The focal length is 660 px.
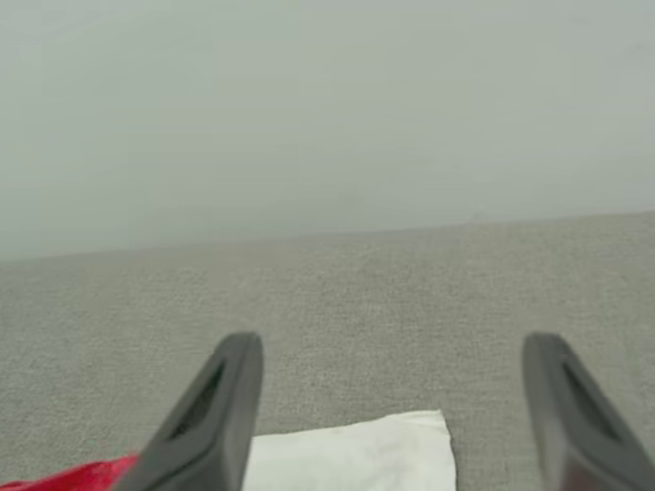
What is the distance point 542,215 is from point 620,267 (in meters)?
0.264

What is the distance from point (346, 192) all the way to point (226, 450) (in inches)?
23.19

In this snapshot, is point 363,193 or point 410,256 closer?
point 410,256

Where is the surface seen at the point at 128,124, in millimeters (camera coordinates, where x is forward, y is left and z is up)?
(668, 192, 117)

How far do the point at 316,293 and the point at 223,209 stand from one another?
12.11 inches

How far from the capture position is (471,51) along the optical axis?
579mm

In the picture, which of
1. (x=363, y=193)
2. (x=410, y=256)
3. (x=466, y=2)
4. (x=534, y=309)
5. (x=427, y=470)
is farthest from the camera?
(x=363, y=193)

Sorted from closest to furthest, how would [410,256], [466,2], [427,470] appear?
[427,470], [410,256], [466,2]

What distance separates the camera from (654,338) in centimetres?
32.1

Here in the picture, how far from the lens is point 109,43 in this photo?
63.2 centimetres

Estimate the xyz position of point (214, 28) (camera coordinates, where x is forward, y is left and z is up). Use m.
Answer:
(0.609, 0.098, 0.190)

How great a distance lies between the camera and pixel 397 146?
2.080ft

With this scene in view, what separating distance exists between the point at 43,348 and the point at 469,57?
1.353 ft

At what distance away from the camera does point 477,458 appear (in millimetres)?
275

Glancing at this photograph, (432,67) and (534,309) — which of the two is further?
(432,67)

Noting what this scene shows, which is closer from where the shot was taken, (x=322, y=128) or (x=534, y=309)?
(x=534, y=309)

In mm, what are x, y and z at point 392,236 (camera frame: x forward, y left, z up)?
(482, -48, 7)

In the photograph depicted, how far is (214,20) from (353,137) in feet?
0.519

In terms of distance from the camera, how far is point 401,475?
26.8 centimetres

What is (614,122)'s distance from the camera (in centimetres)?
58.8

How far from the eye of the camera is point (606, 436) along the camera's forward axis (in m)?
0.081

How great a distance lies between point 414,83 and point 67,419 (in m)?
0.408

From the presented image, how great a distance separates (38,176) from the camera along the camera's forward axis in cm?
71.7
